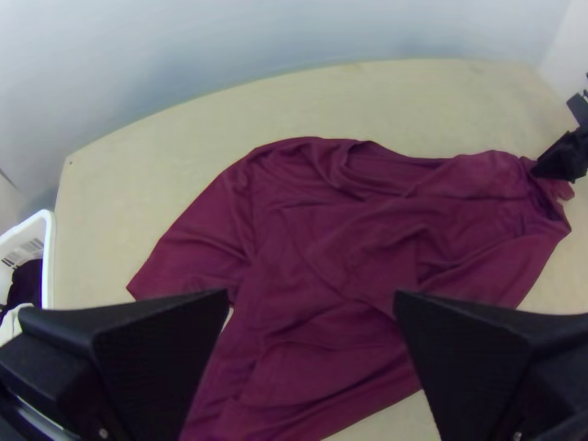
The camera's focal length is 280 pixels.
Q: Give me the depth of the shirt at pixel (x=338, y=246).
A: 30.1 centimeters
Q: Give me the depth of the point at (x=453, y=420).
A: 5.7 centimeters
Q: Give me the depth of the point at (x=327, y=234).
A: 31.2 centimeters
Q: Give me the depth of the point at (x=213, y=12).
A: 41.0 centimeters
Q: Give me the depth of the point at (x=256, y=132).
A: 40.0 centimeters
Q: Give me the depth of the point at (x=281, y=220).
A: 32.7 centimeters
Q: the depth at the point at (x=424, y=350)?
A: 7.9 centimeters
